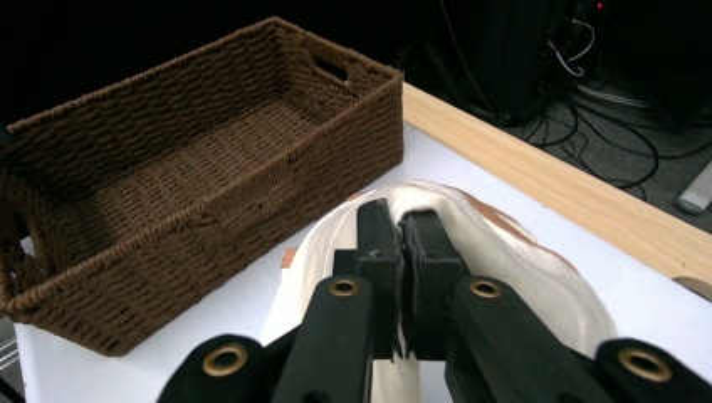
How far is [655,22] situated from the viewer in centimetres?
127.9

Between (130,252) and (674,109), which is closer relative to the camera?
(130,252)

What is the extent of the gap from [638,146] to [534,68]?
1.674 ft

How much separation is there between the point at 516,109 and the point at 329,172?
1276 mm

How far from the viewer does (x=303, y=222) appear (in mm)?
403

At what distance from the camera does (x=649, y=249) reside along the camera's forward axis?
37.2cm

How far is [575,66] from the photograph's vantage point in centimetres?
139.5

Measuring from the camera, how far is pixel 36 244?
1.128 ft

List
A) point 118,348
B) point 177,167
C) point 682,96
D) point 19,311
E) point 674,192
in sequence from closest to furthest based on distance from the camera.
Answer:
point 19,311
point 118,348
point 177,167
point 674,192
point 682,96

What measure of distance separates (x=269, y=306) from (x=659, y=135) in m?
1.65

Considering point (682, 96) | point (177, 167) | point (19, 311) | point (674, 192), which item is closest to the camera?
point (19, 311)

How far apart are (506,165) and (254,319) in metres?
0.35

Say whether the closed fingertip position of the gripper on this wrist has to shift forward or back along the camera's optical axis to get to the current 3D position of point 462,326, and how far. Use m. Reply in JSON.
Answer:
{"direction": "back", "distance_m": 0.046}

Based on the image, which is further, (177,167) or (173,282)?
(177,167)

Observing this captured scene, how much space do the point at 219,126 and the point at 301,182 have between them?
0.26 metres

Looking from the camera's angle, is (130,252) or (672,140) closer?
(130,252)

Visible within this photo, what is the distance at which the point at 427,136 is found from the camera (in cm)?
48.8

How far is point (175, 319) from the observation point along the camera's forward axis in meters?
0.36

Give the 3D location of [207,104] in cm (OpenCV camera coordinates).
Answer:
(-21.1, -14.0, 51.9)

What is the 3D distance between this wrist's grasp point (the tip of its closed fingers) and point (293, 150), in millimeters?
235

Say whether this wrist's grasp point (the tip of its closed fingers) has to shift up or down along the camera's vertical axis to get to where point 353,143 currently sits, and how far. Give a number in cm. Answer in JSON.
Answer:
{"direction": "up", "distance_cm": 7.0}

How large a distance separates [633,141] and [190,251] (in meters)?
1.62

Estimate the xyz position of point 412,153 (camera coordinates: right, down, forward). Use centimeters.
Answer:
(7.4, -6.3, 47.1)

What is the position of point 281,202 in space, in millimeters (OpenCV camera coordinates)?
(-73, 0, 361)

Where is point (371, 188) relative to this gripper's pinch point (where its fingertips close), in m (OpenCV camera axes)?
(0.012, -0.025, 0.324)

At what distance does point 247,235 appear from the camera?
0.36 metres

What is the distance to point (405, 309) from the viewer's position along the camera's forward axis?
0.277ft
